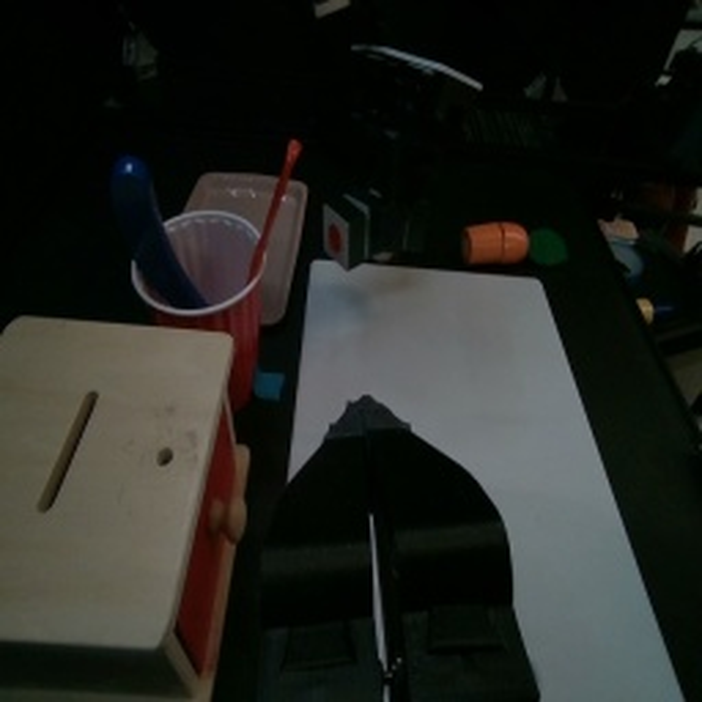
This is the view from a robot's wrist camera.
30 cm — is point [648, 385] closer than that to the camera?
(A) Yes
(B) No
B
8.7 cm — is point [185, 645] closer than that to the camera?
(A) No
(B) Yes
A
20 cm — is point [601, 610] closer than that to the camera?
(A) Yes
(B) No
B
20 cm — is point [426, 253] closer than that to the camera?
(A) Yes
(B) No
B
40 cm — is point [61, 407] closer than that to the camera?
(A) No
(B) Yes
B
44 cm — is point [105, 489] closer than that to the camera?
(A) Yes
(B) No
A
